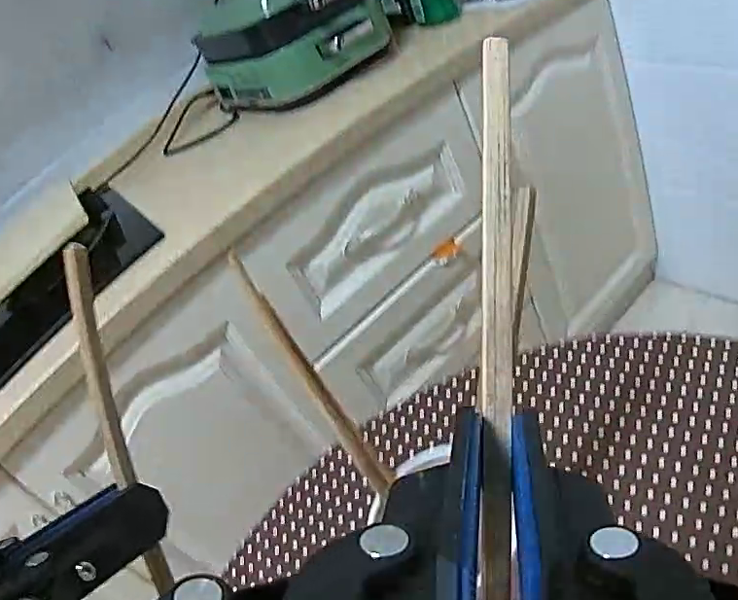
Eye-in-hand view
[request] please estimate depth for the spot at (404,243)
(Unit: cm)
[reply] I'd say 85.8 centimetres.
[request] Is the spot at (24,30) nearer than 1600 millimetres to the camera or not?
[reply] yes
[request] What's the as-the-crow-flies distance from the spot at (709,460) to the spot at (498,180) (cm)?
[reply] That's roughly 28.2 centimetres.
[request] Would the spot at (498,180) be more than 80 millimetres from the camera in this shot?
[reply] yes
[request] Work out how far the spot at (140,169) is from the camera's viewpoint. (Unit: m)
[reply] It's 1.025 metres away.
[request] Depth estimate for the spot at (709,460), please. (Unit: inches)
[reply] 12.6 inches.
